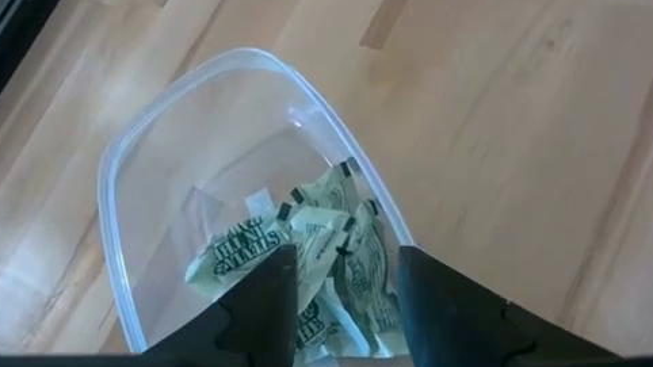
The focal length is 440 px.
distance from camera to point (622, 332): 0.139m
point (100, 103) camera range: 0.246m
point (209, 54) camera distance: 0.230m
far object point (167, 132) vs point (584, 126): point (167, 132)
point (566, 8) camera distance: 0.176m
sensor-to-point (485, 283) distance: 0.156m
